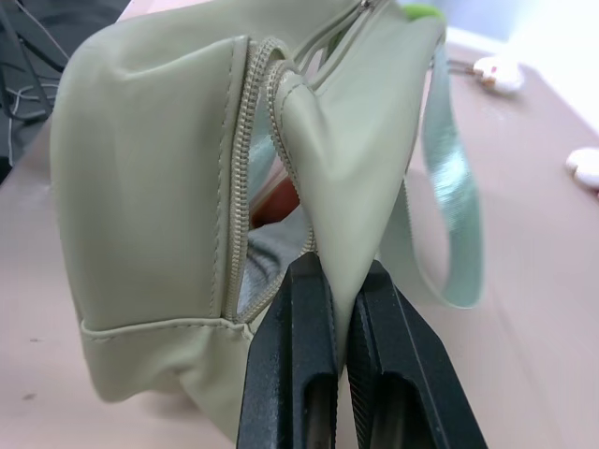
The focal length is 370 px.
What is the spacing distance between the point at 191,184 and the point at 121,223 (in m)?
0.021

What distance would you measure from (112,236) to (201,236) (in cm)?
2.2

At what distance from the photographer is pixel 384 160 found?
91mm

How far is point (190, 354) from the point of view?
111mm

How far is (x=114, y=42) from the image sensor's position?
0.094m

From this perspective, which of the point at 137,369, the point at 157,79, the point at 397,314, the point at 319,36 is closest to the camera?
the point at 397,314

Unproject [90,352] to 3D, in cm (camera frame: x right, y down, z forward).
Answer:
(-6.1, 3.7, 10.7)

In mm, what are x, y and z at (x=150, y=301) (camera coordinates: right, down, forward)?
(-41, 21, 104)

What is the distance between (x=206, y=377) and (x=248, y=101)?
8.3cm

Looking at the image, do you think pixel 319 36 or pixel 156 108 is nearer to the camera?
pixel 156 108

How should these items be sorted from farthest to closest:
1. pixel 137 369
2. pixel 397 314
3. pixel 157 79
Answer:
pixel 137 369, pixel 157 79, pixel 397 314

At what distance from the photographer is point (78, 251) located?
9.3cm

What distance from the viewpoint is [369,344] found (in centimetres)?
6.3

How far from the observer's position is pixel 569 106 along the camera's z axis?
601 millimetres

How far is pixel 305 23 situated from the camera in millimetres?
146

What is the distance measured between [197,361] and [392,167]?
0.263 feet

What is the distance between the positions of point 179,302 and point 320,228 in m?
0.050

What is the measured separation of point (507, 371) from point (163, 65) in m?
0.274

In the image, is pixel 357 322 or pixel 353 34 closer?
pixel 357 322

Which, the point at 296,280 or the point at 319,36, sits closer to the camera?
the point at 296,280

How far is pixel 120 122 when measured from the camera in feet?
0.293

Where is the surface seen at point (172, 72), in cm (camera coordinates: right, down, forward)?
(-3.0, -3.8, 8.9)

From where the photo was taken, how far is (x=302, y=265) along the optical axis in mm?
81
